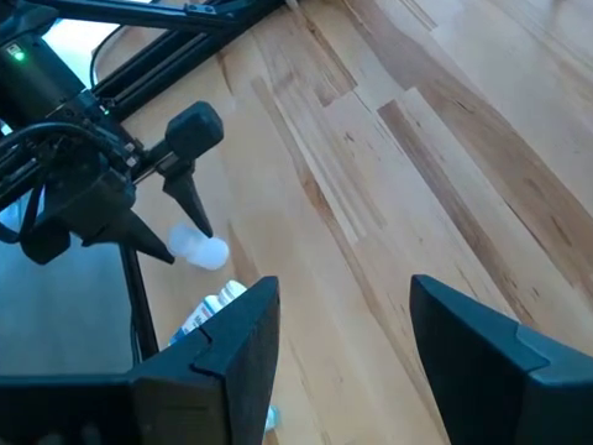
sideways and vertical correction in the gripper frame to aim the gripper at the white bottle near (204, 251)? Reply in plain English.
Move 4.5 inches to the left and 4.0 inches down.
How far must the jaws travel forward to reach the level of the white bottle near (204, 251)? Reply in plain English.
9.8 inches ahead.
